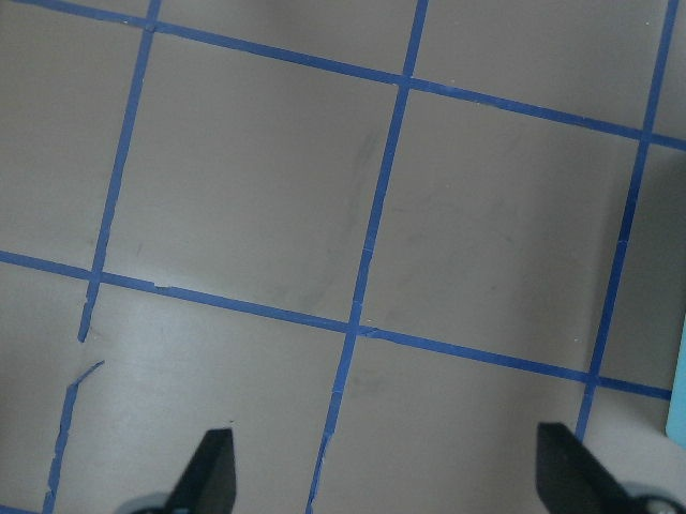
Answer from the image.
Estimate the camera's range to pixel x=653, y=46.
Answer:
46.9 cm
Estimate depth: pixel x=655, y=187.
Answer:
47.3 cm
How far is pixel x=117, y=48 from where the picture was taken?
Answer:
45.7 cm
how far away is pixel x=63, y=60 from the camera in this shot
Answer:
45.6 cm
